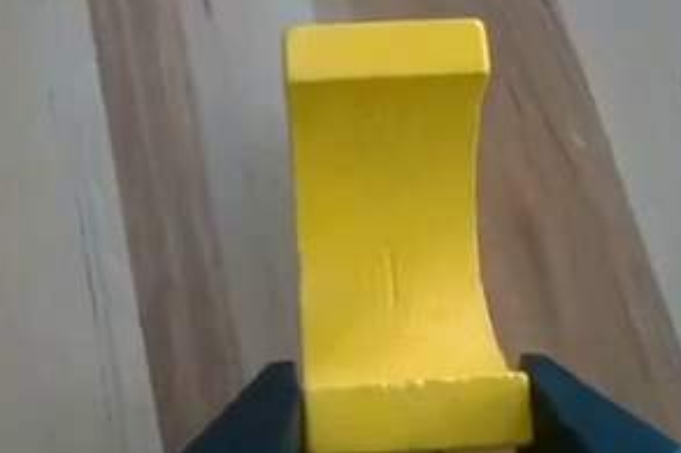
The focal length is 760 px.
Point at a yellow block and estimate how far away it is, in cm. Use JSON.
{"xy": [391, 228], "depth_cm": 11.3}
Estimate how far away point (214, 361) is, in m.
0.13
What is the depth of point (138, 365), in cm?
13.5
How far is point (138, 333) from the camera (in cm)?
13.7
